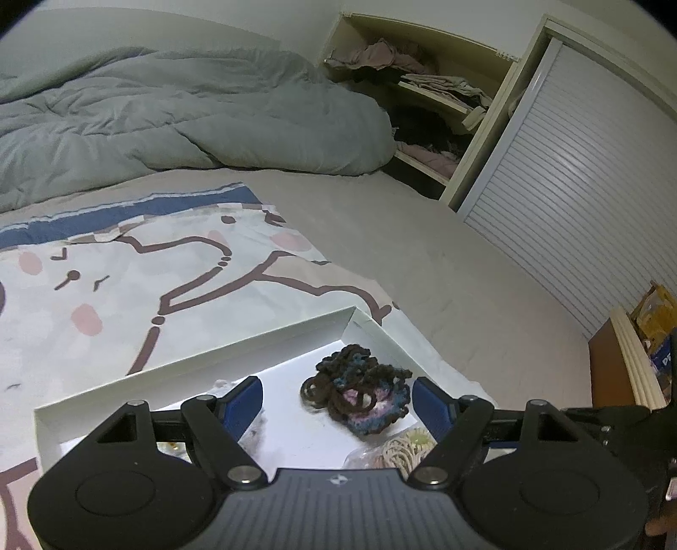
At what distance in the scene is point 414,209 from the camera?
2.853ft

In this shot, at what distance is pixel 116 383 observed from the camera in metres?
0.174

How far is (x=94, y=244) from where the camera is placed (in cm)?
30.8

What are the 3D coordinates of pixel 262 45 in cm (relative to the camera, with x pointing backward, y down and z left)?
(-88.4, -102.9, 29.3)

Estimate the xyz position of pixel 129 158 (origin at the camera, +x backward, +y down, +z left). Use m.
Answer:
(-0.455, -0.288, 0.398)

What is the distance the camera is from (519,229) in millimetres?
885

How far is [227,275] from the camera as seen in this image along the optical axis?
1.200 feet

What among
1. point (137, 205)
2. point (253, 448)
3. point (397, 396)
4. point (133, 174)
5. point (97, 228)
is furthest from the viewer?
point (133, 174)

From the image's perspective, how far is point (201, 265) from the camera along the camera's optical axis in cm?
36.1

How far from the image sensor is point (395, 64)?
39.33 inches

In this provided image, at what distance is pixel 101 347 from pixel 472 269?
74.0 centimetres

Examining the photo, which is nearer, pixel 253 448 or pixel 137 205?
pixel 253 448

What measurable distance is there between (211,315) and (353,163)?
764 millimetres

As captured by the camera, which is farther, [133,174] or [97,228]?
[133,174]

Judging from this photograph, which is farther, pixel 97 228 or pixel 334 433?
pixel 97 228

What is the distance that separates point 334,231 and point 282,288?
25.6cm

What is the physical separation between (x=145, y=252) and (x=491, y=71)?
1318 mm

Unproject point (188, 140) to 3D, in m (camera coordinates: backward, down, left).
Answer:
(-0.536, -0.352, 0.311)

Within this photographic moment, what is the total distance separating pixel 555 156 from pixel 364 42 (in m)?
1.034

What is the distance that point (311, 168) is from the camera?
31.45 inches

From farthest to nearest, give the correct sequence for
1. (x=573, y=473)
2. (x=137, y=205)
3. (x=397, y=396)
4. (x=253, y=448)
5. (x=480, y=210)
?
(x=480, y=210) → (x=137, y=205) → (x=397, y=396) → (x=253, y=448) → (x=573, y=473)

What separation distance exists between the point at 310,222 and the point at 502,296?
47.3cm

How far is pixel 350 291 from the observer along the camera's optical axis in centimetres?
39.6
